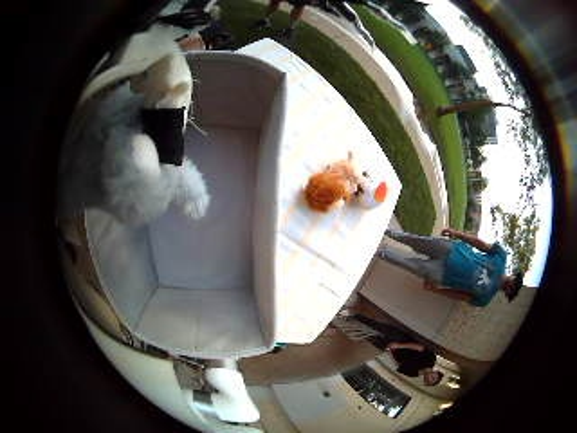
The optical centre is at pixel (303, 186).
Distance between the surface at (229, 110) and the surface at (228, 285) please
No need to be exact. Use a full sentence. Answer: The 3D distance between the surface at (229, 110) and the surface at (228, 285) comes to 0.32 m.
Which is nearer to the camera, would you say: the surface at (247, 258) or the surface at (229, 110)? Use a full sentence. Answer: The surface at (247, 258) and the surface at (229, 110) differ in depth, and the closer of them is the surface at (229, 110).
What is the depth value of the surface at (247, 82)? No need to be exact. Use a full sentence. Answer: The range from the camera to the surface at (247, 82) is 0.12 m.
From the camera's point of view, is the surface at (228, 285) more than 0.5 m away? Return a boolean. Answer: False
